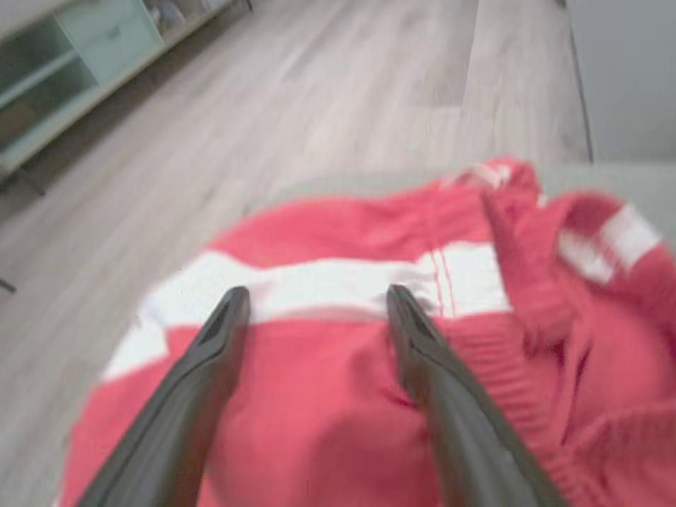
[request] Does pixel (165,110) appear deeper in the image than pixel (223,124)?
A: No
B: Yes
[reply] B
[request] I'm wondering how far the floor at (288,105) is from pixel (360,64).
A: 35 cm
B: 11 cm
C: 20 cm
[reply] A
[request] I need to know: is the floor at (288,105) nearer the camera than pixel (214,70) is?
A: Yes
B: No
[reply] A
[request] Could you work out the distance between pixel (223,124) and pixel (82,446)?
A: 282 cm
B: 138 cm
[reply] B
[request] Can you see whether pixel (415,41) or pixel (82,446) is farther from the camera?
A: pixel (415,41)
B: pixel (82,446)
[reply] A
[request] Please estimate how far pixel (415,41) lies from pixel (165,110).
A: 403 cm
B: 264 cm
C: 173 cm
D: 113 cm
[reply] D
